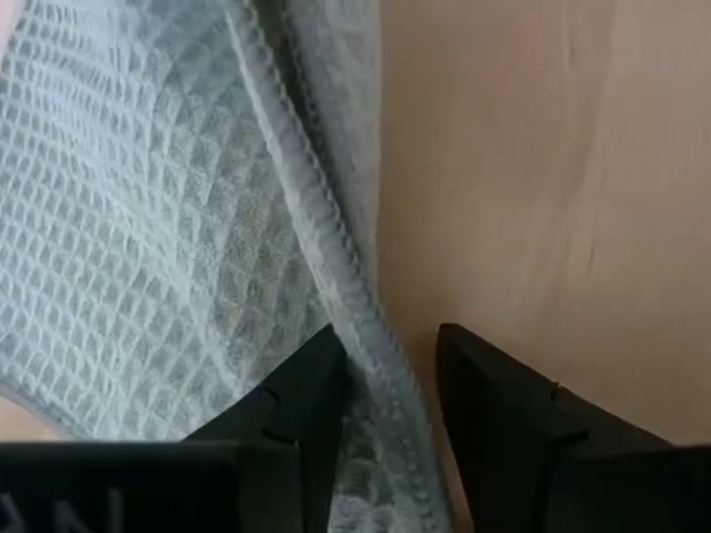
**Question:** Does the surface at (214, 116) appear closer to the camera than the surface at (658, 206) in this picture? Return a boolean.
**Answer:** false

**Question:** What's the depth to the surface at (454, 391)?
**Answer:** 0.090 meters

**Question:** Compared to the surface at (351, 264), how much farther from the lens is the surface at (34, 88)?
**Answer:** 0.056 meters

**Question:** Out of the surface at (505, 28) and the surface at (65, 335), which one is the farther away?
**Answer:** the surface at (65, 335)

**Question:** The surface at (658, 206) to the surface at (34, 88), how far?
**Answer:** 0.189 meters

